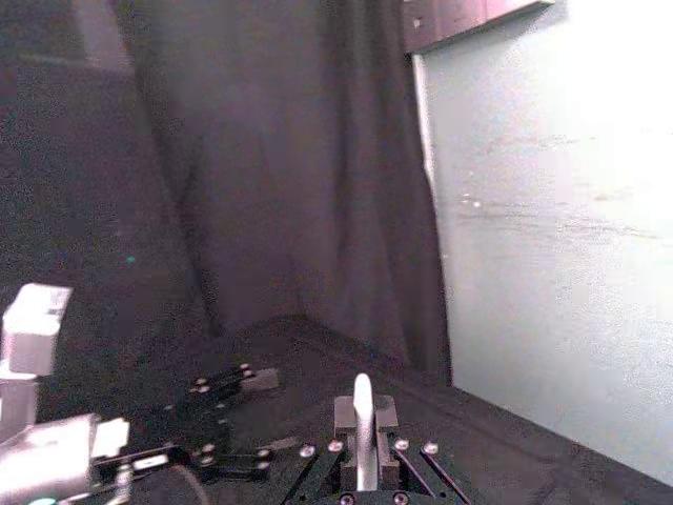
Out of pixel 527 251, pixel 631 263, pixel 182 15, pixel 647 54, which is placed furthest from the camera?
pixel 527 251

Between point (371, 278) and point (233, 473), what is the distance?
1.822ft

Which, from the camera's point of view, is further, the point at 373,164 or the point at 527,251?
the point at 373,164

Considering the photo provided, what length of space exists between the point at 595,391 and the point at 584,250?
0.797ft

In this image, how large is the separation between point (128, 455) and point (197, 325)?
0.439m

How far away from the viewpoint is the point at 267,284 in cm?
78.1

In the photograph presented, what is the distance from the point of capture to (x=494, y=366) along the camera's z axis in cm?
83.1

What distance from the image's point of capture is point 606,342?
642 mm

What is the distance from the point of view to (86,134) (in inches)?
23.80

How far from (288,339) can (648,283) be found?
548mm

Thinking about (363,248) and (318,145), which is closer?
(318,145)

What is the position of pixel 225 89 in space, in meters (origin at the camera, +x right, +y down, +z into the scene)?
(-0.183, -0.269, 0.680)

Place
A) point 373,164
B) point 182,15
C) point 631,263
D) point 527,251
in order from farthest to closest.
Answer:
point 373,164
point 527,251
point 182,15
point 631,263

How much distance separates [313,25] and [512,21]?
12.30 inches

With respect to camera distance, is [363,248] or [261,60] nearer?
[261,60]

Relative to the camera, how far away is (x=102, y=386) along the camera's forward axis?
66.8 centimetres

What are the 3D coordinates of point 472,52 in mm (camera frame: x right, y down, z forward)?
(225, -331, 678)

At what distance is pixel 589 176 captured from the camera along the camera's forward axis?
23.38 inches

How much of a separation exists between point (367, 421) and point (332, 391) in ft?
1.452

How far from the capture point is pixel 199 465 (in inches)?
12.12

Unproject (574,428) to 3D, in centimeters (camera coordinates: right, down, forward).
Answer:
(42.2, 31.2, 72.7)

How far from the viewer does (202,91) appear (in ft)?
2.189

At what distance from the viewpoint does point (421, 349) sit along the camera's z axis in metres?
0.872
